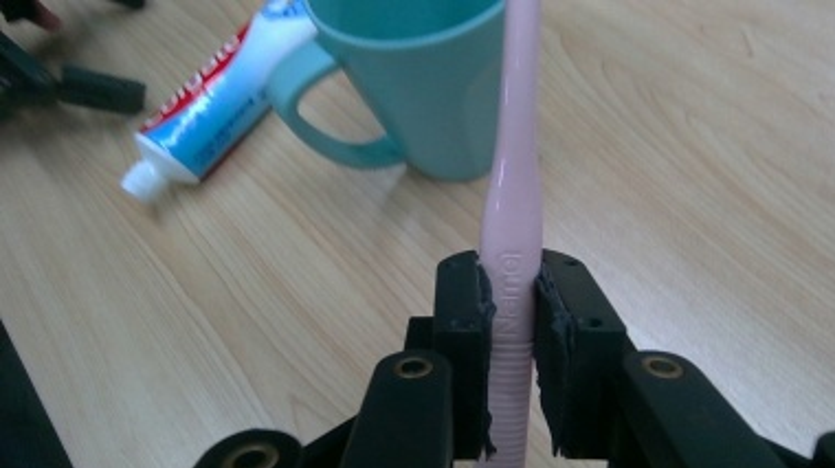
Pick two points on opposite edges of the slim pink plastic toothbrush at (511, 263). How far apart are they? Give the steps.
Real size ≈ 1.1 cm
Edge pixels: (481, 262), (538, 264)
Apparent size = √((538 - 481)² + (264 - 262)²) = 57 px
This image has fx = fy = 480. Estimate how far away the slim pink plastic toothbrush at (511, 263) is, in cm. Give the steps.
Depth = focal length · real size / apparent size = 480 · 1.1 / 57 = 9.3 cm
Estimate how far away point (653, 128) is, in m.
0.24
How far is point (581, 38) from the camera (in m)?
0.27
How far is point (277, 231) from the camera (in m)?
0.26
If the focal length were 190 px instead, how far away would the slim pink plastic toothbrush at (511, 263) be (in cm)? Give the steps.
Depth = focal length · real size / apparent size = 190 · 1.1 / 57 = 3.7 cm
